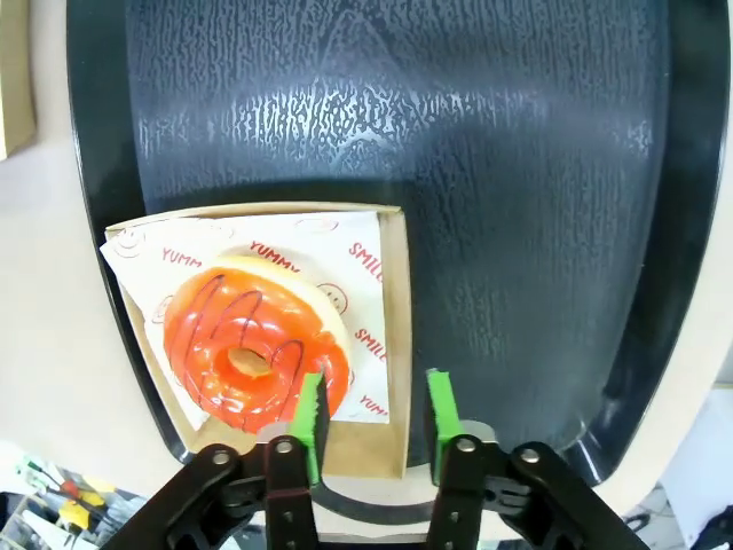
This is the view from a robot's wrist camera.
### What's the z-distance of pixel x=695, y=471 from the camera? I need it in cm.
The depth is 115 cm.

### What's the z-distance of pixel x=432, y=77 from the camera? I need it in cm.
The depth is 15 cm.

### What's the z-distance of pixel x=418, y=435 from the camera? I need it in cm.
The depth is 23 cm.

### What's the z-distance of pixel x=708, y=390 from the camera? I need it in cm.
The depth is 21 cm.

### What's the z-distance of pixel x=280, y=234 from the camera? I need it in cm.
The depth is 16 cm.

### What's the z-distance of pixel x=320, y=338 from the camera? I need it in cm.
The depth is 17 cm.

